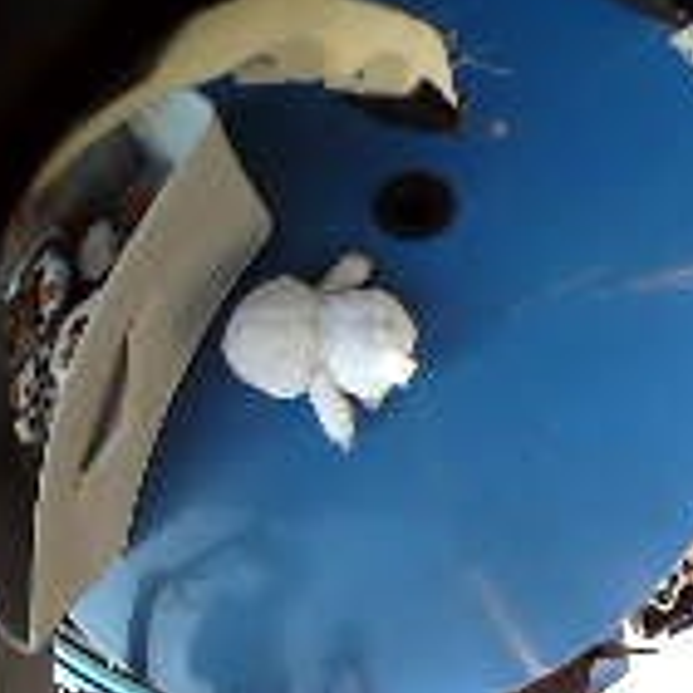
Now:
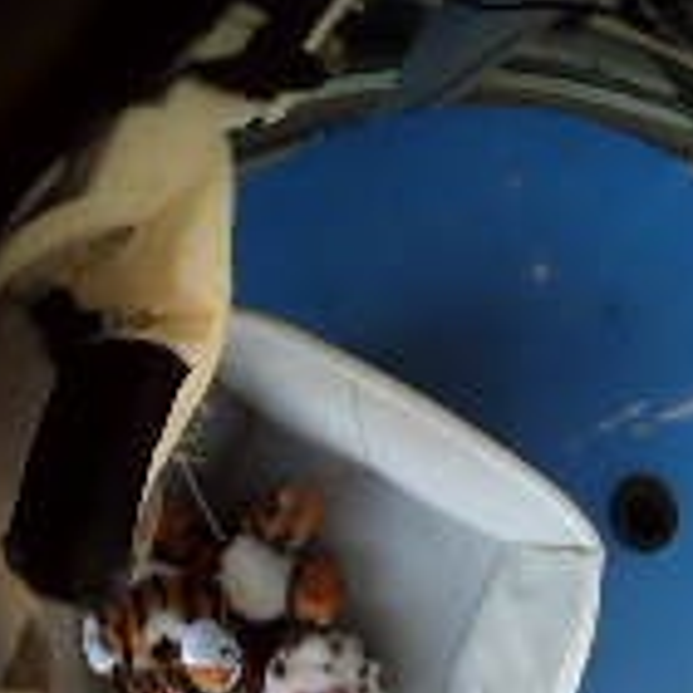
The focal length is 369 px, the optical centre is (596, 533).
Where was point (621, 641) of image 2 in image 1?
hidden
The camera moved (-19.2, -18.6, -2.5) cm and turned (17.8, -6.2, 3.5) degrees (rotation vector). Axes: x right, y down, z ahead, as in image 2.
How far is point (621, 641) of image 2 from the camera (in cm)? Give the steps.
Same point in image 1: hidden, so can't triangulate
Estimated depth ≈ 33.3 cm
